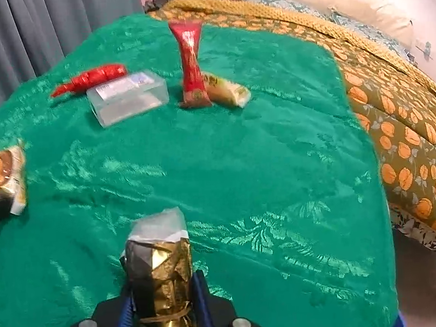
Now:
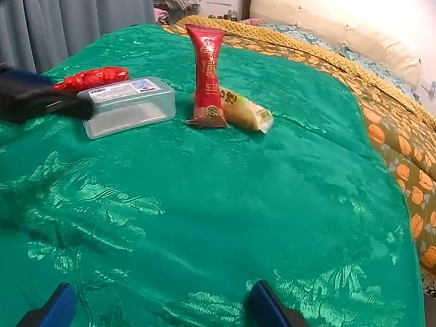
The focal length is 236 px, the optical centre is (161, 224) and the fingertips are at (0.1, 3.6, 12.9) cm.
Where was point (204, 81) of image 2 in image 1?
[189, 71]
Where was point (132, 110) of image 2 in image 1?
[133, 101]
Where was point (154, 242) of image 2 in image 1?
[160, 193]
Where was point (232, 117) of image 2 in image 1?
[215, 97]
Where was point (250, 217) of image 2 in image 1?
[231, 171]
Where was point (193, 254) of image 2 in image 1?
[188, 198]
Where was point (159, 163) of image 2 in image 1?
[159, 139]
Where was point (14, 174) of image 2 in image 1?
[46, 161]
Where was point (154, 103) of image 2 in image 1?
[150, 93]
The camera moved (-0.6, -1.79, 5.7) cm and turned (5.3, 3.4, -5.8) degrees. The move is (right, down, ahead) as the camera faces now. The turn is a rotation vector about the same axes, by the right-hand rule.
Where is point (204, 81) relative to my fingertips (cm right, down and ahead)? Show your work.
In image 1: (189, 71)
Lens distortion: too large to triangulate
Depth ≈ 19.4 cm
Right of the camera ≈ 4.2 cm
Down from the camera ≈ -13.8 cm
Offset = (right, down, depth) − fingertips = (4.2, -13.8, 19.4) − (0.1, 3.6, 12.9) = (4.1, -17.4, 6.5) cm
Would closing now pinch that exact spot? no
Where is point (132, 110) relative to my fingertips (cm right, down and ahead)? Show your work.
In image 1: (133, 101)
Lens distortion: too large to triangulate
Depth ≈ 20.2 cm
Right of the camera ≈ -2.8 cm
Down from the camera ≈ -10.7 cm
Offset = (right, down, depth) − fingertips = (-2.8, -10.7, 20.2) − (0.1, 3.6, 12.9) = (-2.9, -14.3, 7.3) cm
Would closing now pinch that exact spot? no
